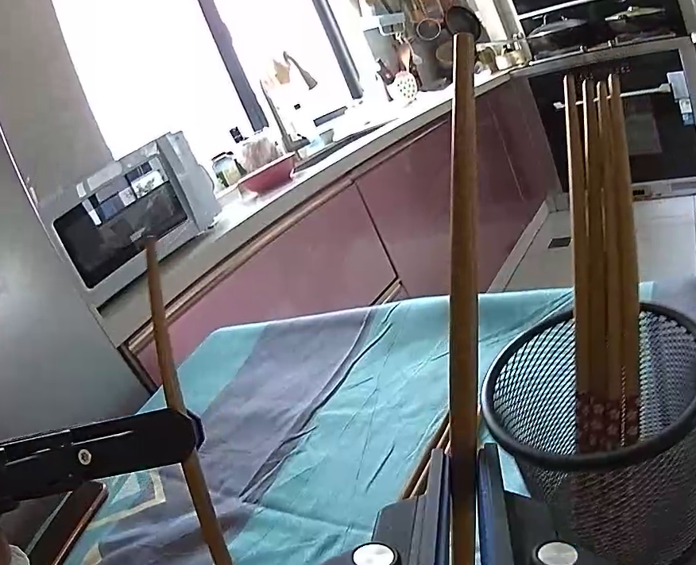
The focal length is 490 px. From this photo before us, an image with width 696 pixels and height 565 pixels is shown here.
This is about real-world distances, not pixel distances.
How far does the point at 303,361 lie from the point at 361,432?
14.2cm

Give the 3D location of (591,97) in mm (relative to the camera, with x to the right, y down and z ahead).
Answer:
(97, -82, 177)

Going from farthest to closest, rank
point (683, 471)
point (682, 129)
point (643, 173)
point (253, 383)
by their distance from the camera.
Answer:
point (643, 173) > point (682, 129) > point (253, 383) > point (683, 471)

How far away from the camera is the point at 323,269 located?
108.4 cm

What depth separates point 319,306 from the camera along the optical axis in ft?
3.491

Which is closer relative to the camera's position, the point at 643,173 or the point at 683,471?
the point at 683,471

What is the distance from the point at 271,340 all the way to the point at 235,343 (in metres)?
0.070

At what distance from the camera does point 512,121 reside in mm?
2092

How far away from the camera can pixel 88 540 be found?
36.1 cm

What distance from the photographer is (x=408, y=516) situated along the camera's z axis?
83 mm

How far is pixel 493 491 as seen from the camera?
0.283 ft

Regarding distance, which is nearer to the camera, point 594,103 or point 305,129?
point 594,103

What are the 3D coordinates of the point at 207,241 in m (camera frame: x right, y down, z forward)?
(-0.276, -0.083, 0.929)

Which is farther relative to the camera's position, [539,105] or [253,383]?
[539,105]

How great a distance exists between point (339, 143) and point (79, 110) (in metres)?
0.897

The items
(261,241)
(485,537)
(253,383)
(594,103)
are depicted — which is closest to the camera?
(485,537)

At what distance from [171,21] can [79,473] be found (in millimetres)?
1857

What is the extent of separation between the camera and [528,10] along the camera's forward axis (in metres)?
2.172

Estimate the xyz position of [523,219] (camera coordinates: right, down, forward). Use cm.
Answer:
(76.4, -29.1, 204.8)

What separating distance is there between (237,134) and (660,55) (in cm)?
169.8

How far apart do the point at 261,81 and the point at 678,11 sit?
6.171 feet

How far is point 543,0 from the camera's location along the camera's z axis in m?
2.086

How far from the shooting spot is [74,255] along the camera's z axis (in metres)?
0.853
